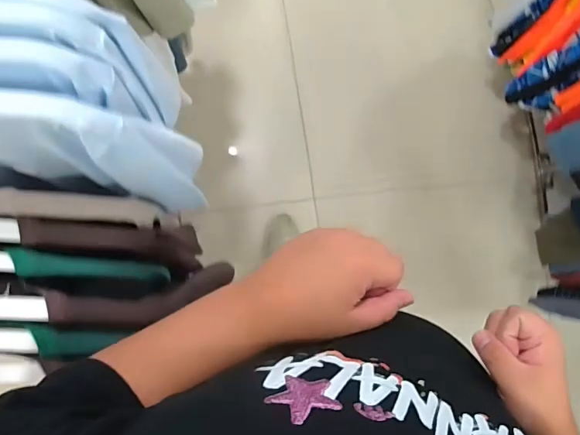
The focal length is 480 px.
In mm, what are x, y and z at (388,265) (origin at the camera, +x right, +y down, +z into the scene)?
(77, 37, 367)

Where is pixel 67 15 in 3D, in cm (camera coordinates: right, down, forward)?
(-18.2, -17.3, 34.3)

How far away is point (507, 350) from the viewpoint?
1.153ft

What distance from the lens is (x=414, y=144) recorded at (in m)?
1.55

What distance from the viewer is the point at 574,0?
93.9 cm

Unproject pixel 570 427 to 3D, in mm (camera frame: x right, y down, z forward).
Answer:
(253, 178, 340)

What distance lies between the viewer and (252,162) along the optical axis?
1.55 metres

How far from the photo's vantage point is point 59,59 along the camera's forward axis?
33.3 centimetres

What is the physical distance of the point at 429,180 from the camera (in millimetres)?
1569

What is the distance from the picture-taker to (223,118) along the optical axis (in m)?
1.58

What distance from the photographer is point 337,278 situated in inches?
13.51

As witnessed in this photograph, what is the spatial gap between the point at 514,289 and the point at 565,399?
1.30 m

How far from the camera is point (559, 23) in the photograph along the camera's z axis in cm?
104.1
